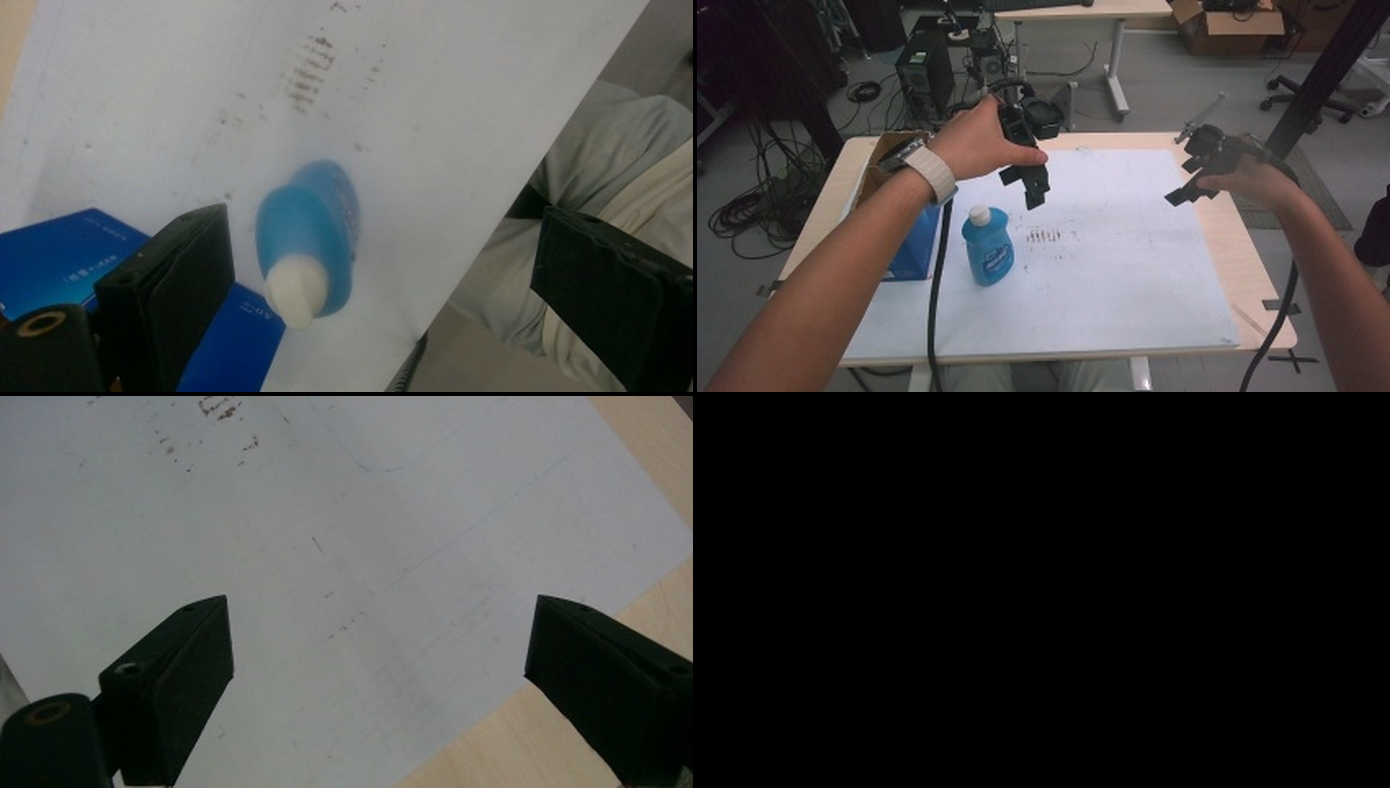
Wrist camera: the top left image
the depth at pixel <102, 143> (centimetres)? 37
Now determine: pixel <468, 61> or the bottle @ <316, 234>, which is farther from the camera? pixel <468, 61>
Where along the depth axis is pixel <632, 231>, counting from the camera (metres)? 0.43
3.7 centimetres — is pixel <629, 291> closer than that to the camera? no
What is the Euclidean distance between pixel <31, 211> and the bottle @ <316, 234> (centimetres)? 38
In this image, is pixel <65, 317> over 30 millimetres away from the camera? yes
